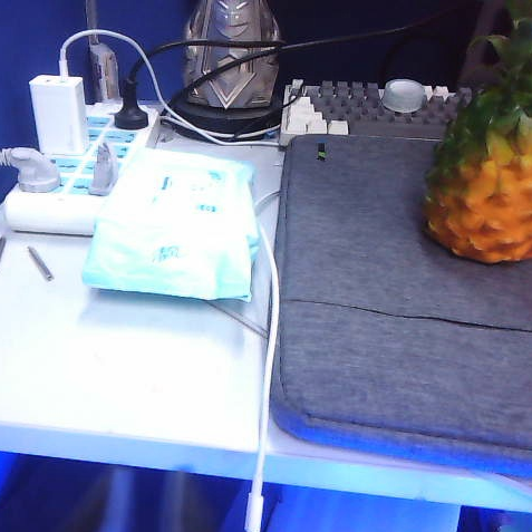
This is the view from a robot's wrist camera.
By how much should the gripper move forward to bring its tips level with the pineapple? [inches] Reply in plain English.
10.8 in in the pointing direction.
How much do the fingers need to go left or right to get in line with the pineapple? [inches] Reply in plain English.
Just about 8.2 in to the right.
